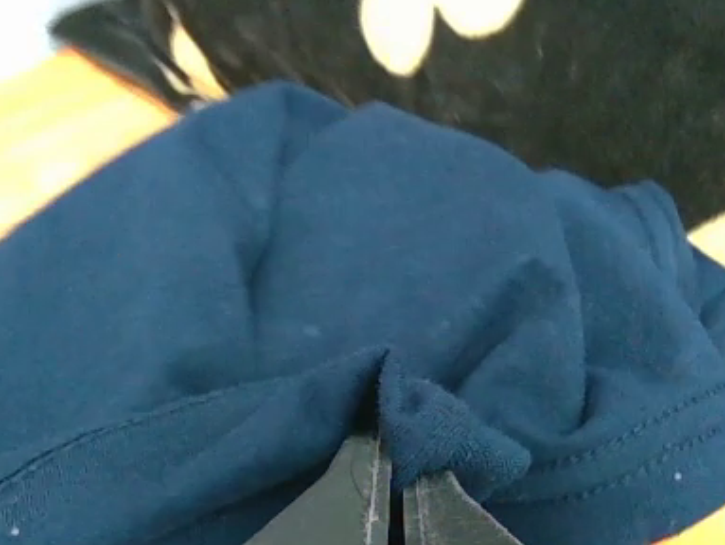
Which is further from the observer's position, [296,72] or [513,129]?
[296,72]

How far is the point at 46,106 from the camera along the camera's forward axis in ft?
1.748

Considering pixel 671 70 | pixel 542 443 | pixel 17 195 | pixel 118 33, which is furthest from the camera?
pixel 118 33

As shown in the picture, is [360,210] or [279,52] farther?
[279,52]

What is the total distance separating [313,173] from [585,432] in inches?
4.13

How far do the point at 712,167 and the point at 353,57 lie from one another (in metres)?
0.184

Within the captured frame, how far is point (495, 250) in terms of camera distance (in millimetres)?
173

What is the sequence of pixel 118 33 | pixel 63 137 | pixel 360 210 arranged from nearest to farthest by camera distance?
pixel 360 210 → pixel 63 137 → pixel 118 33

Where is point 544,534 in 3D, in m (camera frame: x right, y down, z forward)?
(0.035, 0.050, 0.135)

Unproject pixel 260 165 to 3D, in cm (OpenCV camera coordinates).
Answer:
(-2.7, -2.8, 20.6)

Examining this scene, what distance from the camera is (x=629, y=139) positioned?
0.313m

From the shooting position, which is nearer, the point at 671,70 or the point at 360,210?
the point at 360,210

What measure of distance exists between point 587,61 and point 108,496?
0.862 ft

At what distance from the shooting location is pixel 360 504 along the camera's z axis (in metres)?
0.096

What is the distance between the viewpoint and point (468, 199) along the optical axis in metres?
0.189

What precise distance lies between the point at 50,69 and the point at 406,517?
546 millimetres

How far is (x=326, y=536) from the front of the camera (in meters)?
0.085

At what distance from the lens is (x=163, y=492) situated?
131 millimetres

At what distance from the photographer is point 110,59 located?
556mm

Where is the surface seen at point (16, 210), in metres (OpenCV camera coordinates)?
(-0.214, -0.037, 0.473)

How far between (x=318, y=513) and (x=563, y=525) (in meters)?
0.064

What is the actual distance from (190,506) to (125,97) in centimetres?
46.8

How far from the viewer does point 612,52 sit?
30.5 centimetres
